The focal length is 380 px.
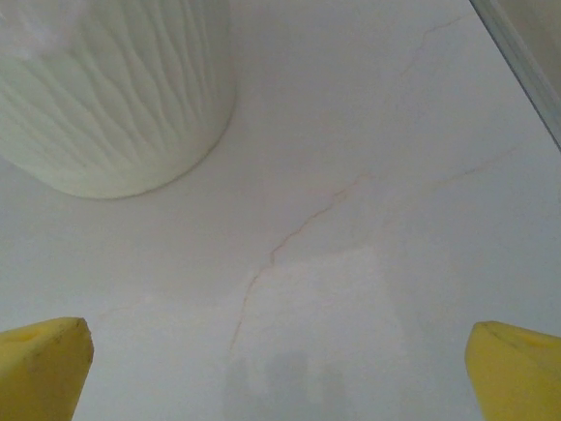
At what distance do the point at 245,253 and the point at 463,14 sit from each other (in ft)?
1.144

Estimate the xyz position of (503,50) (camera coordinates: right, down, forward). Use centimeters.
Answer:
(24.3, -17.4, 41.2)

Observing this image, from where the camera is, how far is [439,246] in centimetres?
30.7

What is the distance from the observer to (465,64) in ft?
1.243

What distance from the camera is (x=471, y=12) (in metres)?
0.408

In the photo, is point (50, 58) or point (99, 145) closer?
point (50, 58)

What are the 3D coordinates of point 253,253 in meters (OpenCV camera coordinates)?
(-0.021, 0.034, 0.307)

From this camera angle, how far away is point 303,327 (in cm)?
28.5

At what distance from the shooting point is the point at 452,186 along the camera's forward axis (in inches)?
12.91

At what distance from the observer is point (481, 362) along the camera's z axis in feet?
0.296

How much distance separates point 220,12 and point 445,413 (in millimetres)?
315

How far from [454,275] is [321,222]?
4.36 inches

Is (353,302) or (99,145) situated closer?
(99,145)

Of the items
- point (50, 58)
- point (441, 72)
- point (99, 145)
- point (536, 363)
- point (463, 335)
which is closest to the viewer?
point (536, 363)

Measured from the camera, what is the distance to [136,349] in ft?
0.917

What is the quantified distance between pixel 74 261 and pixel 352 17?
0.364m

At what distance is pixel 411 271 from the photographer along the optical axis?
0.984 ft

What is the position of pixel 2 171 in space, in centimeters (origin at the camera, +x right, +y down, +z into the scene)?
(-25.5, -3.5, 34.0)

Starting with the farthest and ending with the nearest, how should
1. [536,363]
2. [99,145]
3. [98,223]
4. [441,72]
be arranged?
1. [441,72]
2. [98,223]
3. [99,145]
4. [536,363]

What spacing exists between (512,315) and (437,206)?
9.8cm

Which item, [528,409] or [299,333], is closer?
[528,409]

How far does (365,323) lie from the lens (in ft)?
0.936

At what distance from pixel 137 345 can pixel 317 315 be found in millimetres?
136
